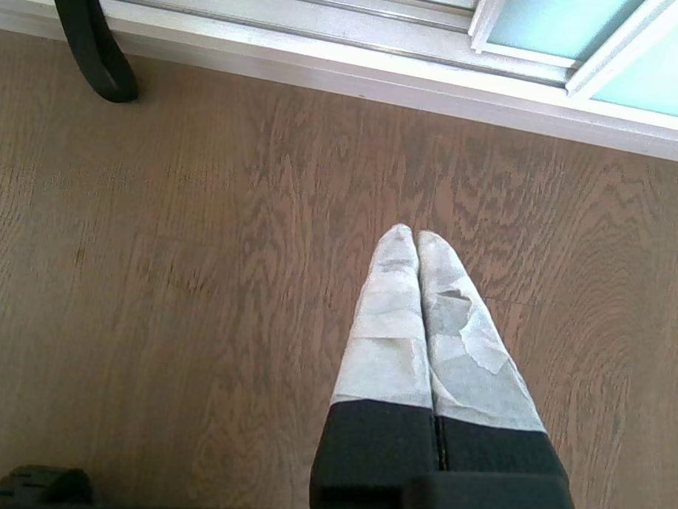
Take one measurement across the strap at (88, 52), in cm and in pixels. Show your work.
Real size ≈ 5.0 cm
Edges: (75, 59), (114, 40)
Apparent size = √((114 - 75)² + (59 - 40)²) = 43 px
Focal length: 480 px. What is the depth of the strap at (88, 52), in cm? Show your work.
Depth = focal length · real size / apparent size = 480 · 5.0 / 43 = 55.8 cm
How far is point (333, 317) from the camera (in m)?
0.615
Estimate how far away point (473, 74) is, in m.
0.559
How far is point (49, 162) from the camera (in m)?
0.609
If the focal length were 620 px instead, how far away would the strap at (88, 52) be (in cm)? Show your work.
Depth = focal length · real size / apparent size = 620 · 5.0 / 43 = 72.1 cm
